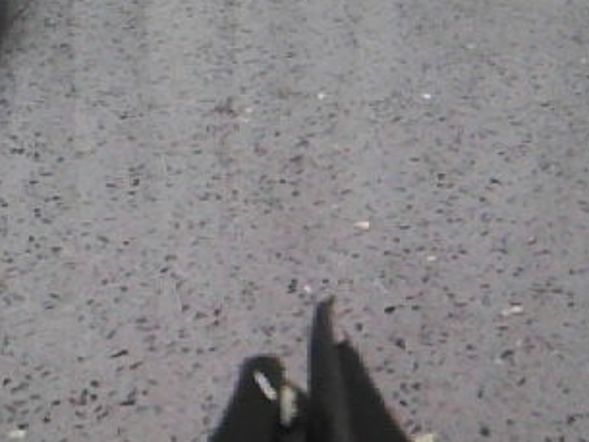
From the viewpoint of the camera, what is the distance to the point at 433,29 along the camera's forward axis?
0.354 m

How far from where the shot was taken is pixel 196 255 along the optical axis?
0.235 m

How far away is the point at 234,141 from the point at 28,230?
69 mm

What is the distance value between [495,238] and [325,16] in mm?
145

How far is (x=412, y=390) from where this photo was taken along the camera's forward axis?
20.2cm

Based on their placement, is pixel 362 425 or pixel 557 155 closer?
pixel 362 425

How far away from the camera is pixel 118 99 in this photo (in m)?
0.298

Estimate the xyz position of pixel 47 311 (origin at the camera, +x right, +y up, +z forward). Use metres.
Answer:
(-0.056, -0.020, 0.216)

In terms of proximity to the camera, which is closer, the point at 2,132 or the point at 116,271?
the point at 116,271

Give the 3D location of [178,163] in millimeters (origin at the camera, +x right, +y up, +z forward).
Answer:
(-33, 16, 269)

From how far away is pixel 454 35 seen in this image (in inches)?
13.77

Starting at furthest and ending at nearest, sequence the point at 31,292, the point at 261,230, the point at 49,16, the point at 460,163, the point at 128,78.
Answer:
1. the point at 49,16
2. the point at 128,78
3. the point at 460,163
4. the point at 261,230
5. the point at 31,292

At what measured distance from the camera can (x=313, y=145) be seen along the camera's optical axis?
28.0 cm

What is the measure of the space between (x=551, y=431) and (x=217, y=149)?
127 millimetres

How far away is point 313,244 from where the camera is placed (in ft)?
0.793

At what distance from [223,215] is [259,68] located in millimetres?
86

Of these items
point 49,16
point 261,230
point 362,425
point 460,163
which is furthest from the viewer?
point 49,16

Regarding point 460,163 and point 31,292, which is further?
point 460,163

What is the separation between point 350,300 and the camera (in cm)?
22.4

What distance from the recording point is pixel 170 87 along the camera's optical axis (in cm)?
30.7

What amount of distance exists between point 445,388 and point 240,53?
165 millimetres

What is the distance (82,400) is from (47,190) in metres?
0.078

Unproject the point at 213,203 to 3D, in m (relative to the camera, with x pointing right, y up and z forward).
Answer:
(-0.022, 0.005, 0.254)
